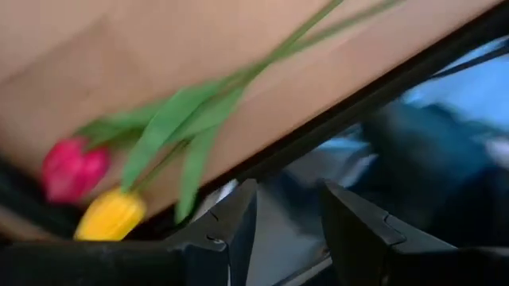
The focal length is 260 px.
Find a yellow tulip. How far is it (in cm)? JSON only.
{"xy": [115, 211], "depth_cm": 22.4}
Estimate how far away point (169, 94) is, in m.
0.204
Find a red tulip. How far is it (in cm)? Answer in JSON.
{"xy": [75, 169], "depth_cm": 20.7}
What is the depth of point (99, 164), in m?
0.215
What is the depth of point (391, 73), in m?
0.237
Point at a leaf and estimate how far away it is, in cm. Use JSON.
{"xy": [200, 145], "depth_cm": 23.5}
